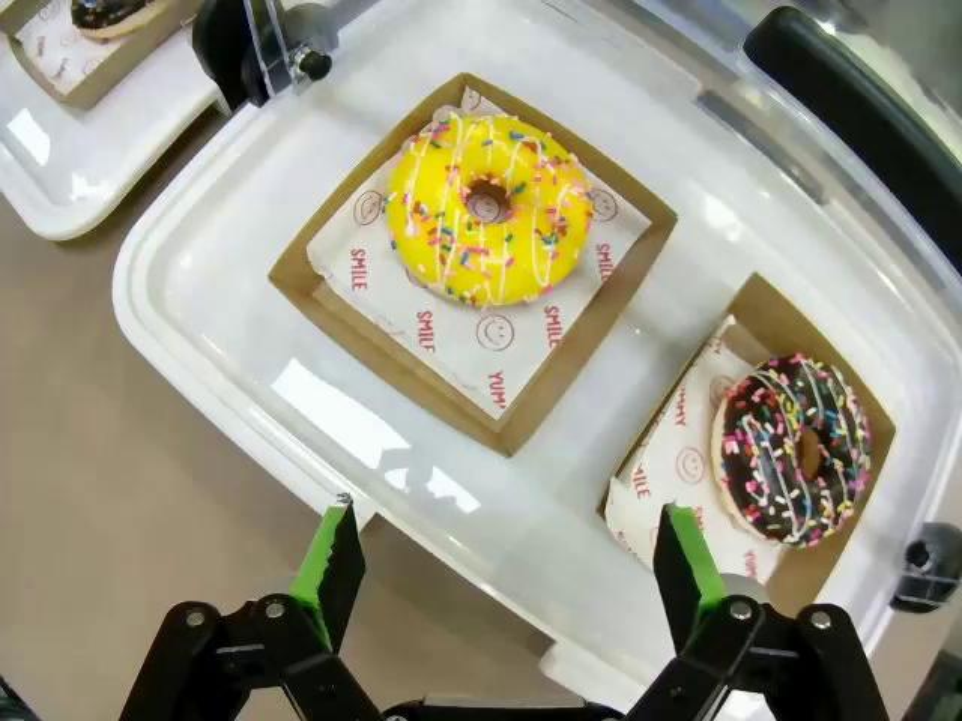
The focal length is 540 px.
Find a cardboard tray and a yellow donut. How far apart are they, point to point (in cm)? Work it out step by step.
Cardboard tray: at (295, 278), depth: about 22.8 cm
Yellow donut: at (508, 262), depth: about 22.8 cm
Gap across the image: about 9.4 cm
Depth gap = 22.8 - 22.8 = 0.0 cm
Straight-line distance = sqrt(gap across the image^2 + depth gap^2) = sqrt(9.4^2 + 0.0^2) = 9.4 cm
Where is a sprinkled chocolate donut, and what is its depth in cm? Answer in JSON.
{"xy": [789, 431], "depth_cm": 22.3}
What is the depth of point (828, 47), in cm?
6.6
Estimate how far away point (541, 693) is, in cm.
23.6
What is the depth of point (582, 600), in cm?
23.6
